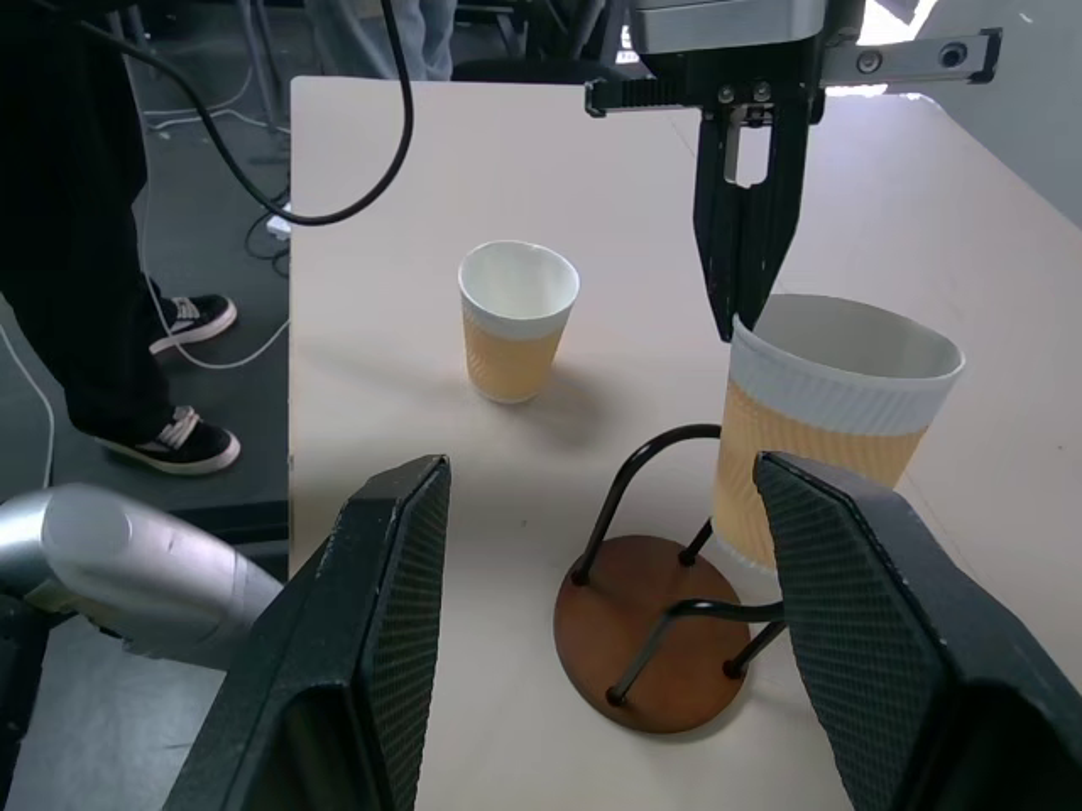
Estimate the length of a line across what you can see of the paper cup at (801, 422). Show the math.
Actual size ≈ 6.4 cm
Edges: (729, 381), (898, 478)
Size in the image = √((898 − 729)² + (478 − 381)²) = 195 px
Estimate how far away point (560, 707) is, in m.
0.329
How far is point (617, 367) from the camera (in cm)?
48.6
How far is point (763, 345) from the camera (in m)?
0.208
